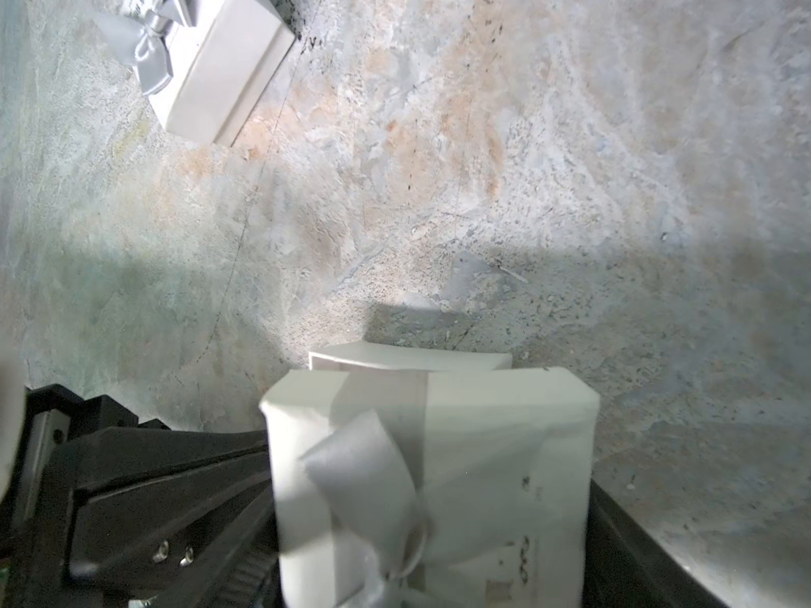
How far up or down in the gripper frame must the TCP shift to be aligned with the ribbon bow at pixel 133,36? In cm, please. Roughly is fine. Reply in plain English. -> Around 12 cm up, I think.
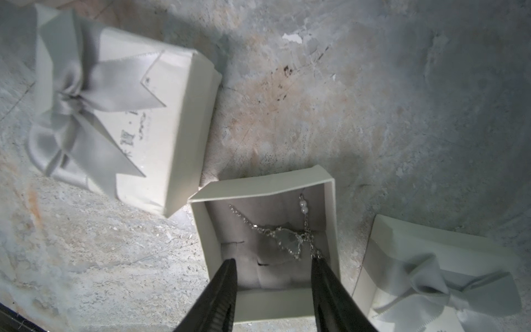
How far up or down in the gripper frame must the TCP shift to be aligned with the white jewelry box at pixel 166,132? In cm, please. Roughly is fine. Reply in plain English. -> Around 6 cm up, I think.
